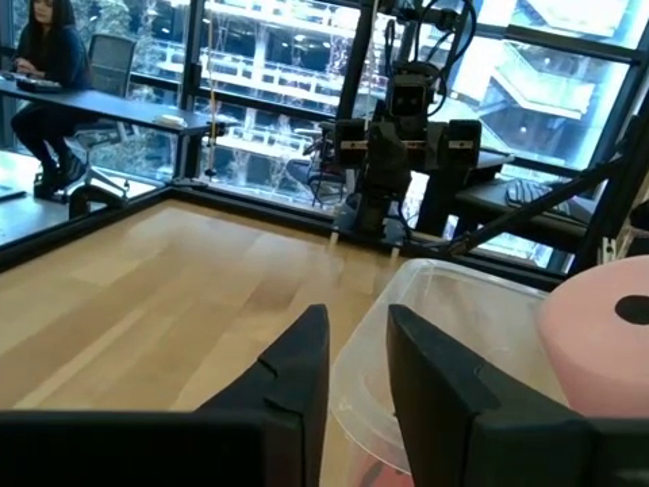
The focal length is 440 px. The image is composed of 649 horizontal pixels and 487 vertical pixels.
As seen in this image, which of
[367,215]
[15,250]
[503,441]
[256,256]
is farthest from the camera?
[367,215]

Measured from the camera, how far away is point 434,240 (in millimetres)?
642

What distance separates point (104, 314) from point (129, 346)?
49mm

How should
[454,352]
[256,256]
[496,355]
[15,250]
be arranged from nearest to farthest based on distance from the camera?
[454,352], [496,355], [15,250], [256,256]

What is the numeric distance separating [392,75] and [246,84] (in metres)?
1.955

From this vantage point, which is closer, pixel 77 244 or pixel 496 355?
pixel 496 355

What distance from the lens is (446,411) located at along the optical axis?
0.068m

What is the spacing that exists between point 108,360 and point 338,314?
8.01 inches

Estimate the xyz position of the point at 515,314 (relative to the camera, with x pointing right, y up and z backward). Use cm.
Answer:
(11.5, -4.3, -26.6)

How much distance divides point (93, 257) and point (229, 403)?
0.428 metres

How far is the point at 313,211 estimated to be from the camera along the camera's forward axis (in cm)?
67.1

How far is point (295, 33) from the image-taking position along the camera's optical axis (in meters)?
2.192

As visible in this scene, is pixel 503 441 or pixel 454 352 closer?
pixel 503 441

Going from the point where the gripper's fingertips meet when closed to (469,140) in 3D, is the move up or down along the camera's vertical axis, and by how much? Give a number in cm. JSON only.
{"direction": "up", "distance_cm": 14.3}

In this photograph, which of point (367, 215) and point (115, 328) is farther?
point (367, 215)

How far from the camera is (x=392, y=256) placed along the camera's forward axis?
57.9cm

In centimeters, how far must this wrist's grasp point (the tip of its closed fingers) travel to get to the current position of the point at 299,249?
43.2

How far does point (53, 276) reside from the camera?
38.4cm

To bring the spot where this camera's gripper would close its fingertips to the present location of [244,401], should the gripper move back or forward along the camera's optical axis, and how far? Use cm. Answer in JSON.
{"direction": "back", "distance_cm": 4.9}

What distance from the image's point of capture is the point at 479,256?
645 millimetres

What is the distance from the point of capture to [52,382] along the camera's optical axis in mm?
275

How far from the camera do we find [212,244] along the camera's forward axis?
0.510 meters

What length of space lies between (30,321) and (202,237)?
0.222 metres

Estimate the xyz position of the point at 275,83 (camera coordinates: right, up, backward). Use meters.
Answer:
(-0.260, 0.839, -2.288)

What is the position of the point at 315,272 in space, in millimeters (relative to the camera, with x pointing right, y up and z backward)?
(-10, -33, -496)

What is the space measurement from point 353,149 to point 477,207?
0.298m

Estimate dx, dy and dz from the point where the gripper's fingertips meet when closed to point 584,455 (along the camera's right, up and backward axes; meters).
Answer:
(0.016, 0.001, 0.071)
